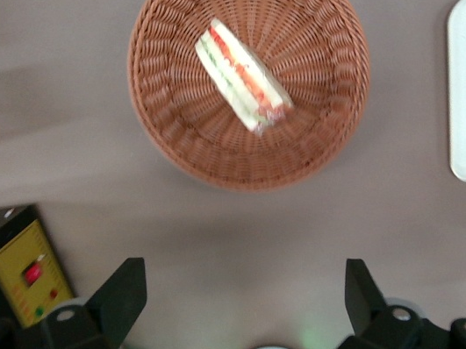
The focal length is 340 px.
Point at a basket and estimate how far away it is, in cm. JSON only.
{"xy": [166, 124], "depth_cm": 45.0}
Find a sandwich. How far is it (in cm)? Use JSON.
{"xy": [243, 75], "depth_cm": 36.9}
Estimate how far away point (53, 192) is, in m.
0.52
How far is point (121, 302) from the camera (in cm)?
12.5
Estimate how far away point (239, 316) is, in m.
0.61
